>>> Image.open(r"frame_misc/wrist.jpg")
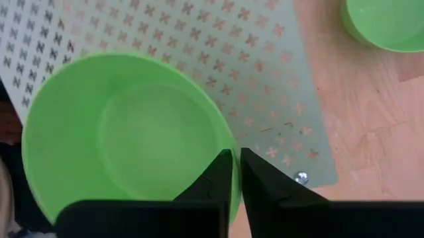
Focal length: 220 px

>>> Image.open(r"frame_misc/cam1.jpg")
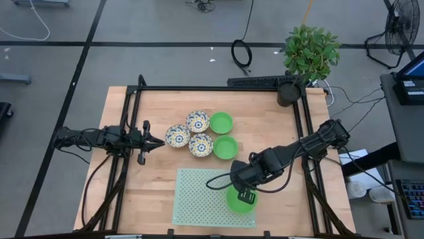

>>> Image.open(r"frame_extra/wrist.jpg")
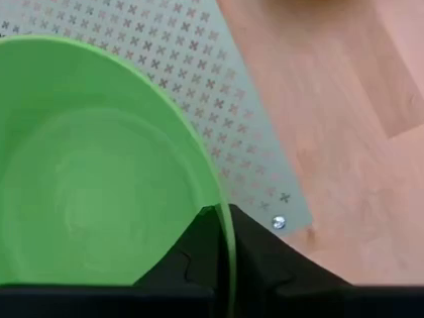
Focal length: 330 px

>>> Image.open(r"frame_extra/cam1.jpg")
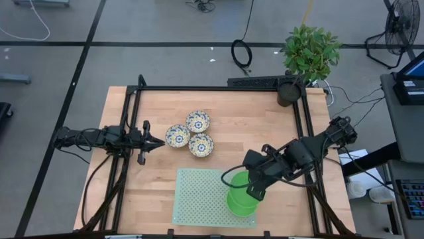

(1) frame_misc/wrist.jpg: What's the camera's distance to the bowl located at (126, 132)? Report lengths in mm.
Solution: 155
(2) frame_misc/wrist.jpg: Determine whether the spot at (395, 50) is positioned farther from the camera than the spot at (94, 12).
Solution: yes
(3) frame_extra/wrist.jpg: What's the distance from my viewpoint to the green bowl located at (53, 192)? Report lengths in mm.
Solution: 137
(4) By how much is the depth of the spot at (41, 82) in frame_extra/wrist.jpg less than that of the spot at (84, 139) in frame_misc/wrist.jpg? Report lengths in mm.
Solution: 29
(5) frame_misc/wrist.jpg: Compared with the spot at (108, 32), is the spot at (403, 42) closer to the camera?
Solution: no
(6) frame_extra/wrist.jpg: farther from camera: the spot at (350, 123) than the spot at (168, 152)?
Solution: yes
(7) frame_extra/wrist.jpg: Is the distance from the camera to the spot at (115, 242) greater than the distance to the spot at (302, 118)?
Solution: no
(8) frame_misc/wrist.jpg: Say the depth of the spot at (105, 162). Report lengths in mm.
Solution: 157
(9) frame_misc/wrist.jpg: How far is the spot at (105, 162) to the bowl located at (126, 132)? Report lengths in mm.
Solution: 27
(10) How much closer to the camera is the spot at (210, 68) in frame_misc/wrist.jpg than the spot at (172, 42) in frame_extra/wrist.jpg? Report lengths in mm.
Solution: 108
